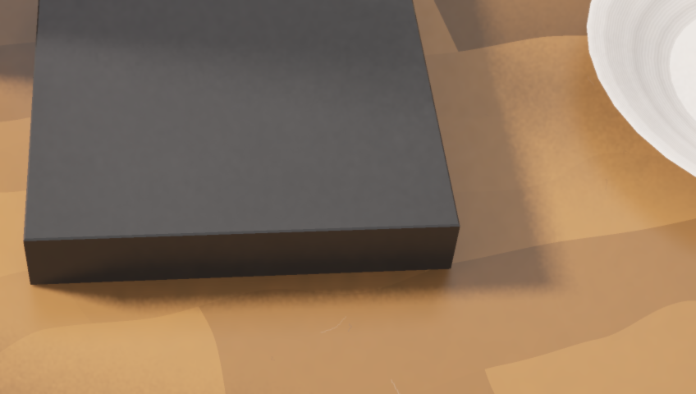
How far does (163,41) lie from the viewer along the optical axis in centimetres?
68.2

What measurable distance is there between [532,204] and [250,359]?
16.8 cm

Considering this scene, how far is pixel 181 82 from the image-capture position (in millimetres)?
664

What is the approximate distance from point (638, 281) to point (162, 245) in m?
0.23

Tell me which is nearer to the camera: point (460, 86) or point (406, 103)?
point (406, 103)

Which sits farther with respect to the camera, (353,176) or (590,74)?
(590,74)

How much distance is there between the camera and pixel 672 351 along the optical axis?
2.035ft

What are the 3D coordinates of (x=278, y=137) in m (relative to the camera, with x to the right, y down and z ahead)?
(-0.033, -0.028, 0.644)

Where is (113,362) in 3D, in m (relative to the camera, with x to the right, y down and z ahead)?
(-0.103, 0.073, 0.593)

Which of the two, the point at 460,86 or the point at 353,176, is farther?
the point at 460,86

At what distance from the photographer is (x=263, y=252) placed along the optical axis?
24.27 inches

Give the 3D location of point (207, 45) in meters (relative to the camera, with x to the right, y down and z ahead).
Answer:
(-0.071, -0.077, 0.682)

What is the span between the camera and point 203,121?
0.65 m

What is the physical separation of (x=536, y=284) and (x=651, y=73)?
160 mm

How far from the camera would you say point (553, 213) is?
670 mm

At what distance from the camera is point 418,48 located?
0.69 m

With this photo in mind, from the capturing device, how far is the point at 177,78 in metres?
0.67

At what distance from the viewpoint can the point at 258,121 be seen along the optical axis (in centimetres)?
65.0

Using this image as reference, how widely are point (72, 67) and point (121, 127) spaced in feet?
0.16

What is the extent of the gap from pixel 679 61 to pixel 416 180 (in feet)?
0.66

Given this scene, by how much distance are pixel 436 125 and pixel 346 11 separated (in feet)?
0.30
